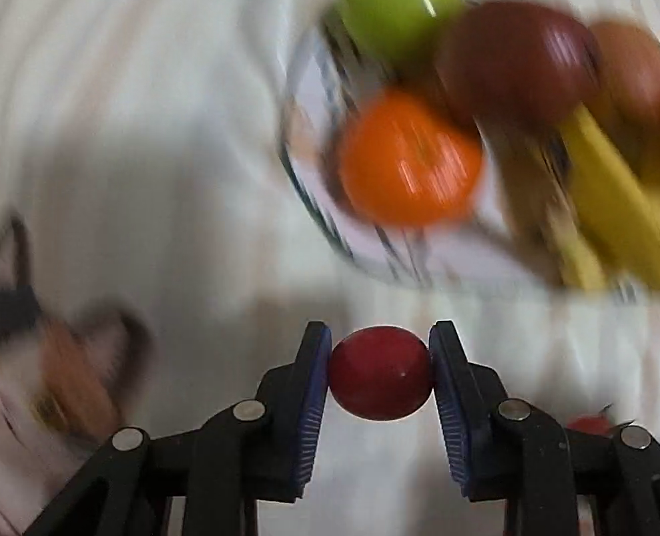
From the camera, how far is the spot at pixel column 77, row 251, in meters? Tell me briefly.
0.141 meters or so.

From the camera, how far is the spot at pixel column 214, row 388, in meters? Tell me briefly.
0.157 meters or so.

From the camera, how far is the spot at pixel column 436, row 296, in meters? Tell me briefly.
0.188 meters or so.

